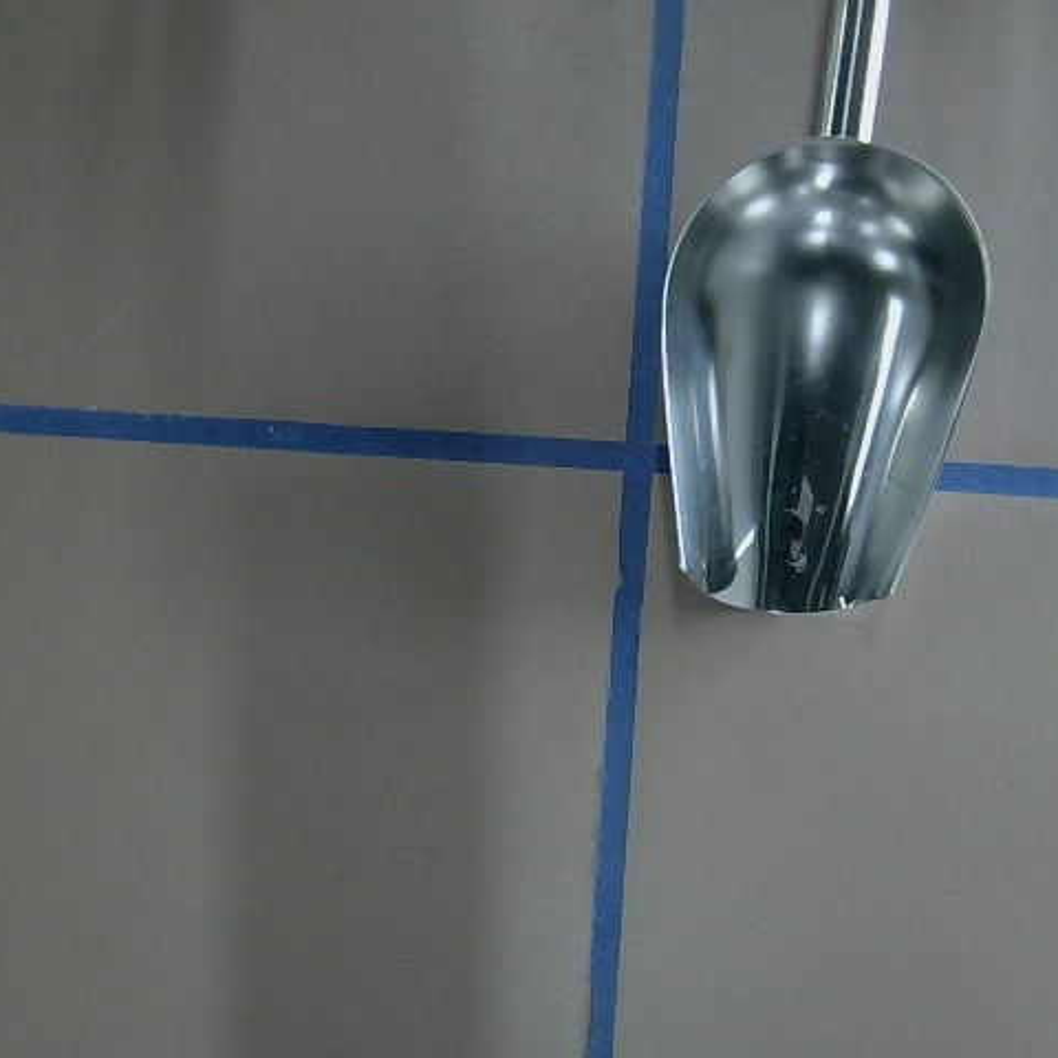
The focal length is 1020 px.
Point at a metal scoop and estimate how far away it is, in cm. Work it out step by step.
Location: (823, 411)
Endpoints: (667, 285), (982, 327)
Size in the image = √((982 − 667)² + (327 − 285)²) = 318 px
Real size ≈ 9.6 cm
Depth = focal length × real size ÷ size in the image = 1020 × 9.6 ÷ 318 = 30.8 cm
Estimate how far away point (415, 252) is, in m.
0.35
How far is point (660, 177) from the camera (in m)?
0.35
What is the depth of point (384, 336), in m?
0.35
